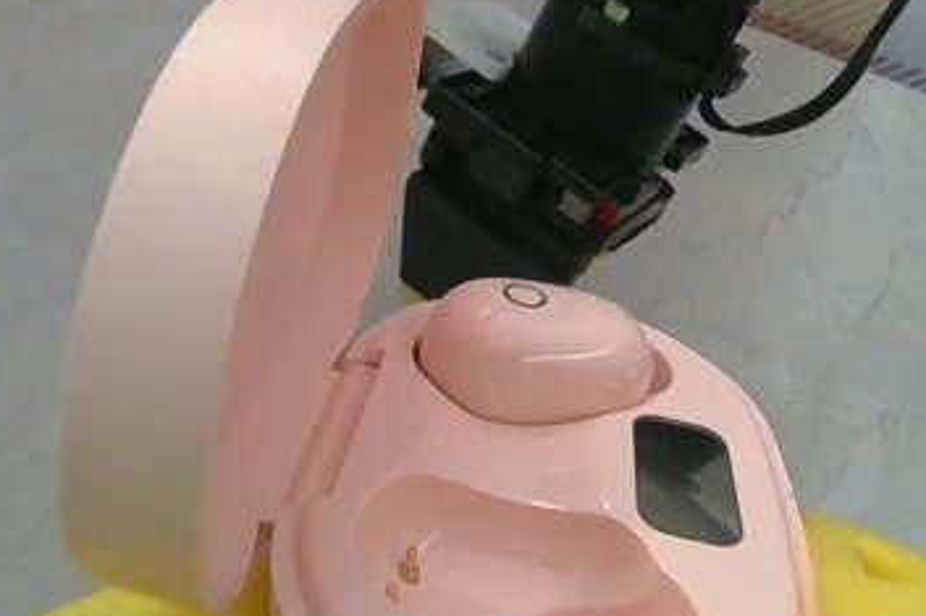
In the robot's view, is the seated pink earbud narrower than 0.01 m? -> No
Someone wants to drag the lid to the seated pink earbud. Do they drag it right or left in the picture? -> Right
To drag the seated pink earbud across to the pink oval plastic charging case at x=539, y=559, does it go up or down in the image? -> Down
